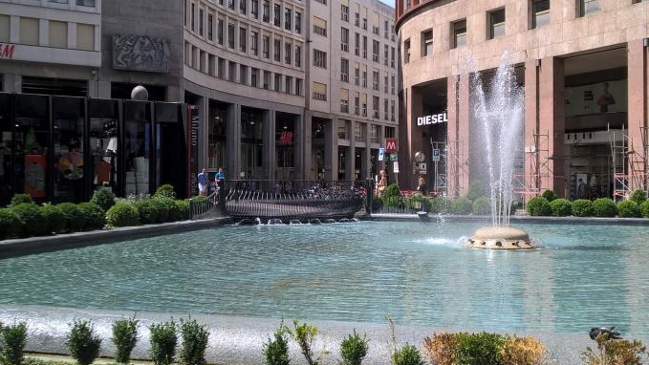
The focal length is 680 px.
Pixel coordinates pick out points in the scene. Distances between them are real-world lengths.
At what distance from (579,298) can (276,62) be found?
56.1m

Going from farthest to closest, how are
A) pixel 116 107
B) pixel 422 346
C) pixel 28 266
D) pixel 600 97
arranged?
pixel 600 97 > pixel 116 107 > pixel 28 266 > pixel 422 346

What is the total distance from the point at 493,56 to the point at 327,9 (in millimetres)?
39632

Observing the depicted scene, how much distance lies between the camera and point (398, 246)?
16.9 m

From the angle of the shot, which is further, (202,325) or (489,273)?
(489,273)

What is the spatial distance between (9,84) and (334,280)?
3637 cm

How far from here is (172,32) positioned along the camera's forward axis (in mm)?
45017

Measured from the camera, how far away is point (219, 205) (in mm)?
25318

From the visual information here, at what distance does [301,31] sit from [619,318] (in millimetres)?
61897

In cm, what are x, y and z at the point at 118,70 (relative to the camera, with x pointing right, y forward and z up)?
(-1296, 4352, 710)

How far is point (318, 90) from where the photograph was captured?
7063 cm

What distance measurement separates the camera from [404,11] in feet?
143

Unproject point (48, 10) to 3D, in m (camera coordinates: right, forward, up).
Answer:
(-16.70, 42.12, 10.43)

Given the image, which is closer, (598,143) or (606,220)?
(606,220)

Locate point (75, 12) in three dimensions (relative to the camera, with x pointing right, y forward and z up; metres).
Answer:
(-15.28, 42.58, 10.46)

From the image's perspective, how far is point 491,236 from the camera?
53.1ft

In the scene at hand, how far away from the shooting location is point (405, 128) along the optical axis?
43157mm

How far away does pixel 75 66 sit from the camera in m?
42.8

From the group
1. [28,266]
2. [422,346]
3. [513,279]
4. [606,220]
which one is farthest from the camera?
[606,220]

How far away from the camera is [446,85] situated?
40.3m

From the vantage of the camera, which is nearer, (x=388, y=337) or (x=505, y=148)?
(x=388, y=337)

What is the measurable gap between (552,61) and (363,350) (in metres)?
28.7

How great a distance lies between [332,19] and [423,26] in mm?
33248
